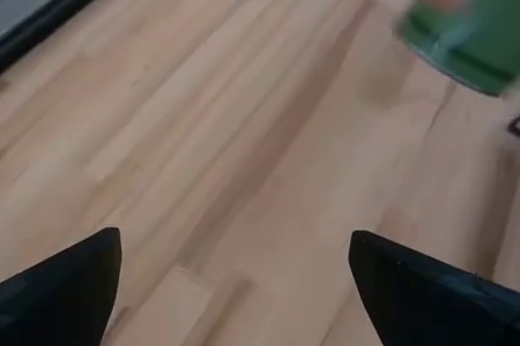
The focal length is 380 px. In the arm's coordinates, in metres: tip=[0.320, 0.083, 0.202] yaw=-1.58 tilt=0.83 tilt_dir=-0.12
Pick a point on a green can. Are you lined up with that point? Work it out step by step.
Green can: pixel (485, 21)
Spot straight below the gripper: (192, 331)
Gap right in the picture ≈ 0.119 m
Gap up in the picture ≈ 0.113 m
Picture right, in the arm's axes = (cos(yaw), sin(yaw)) = (cos(-1.58), sin(-1.58)) = (-0.009, -1.000)
Picture up, in the arm's axes = (-sin(yaw), cos(yaw)) = (1.000, -0.009)
Move = gap right * picture right + gap up * picture up = 0.119 * (-0.009, -1.000) + 0.113 * (1.000, -0.009) = (0.112, -0.120) m
New position = tip + move = (0.320, 0.083) + (0.112, -0.120) = (0.432, -0.037) m
Distance to move = sqrt(0.112^2 + (-0.120)^2) = 0.164 m
Lined up (within 0.02 m)? 0.164 >= 0.02, so no
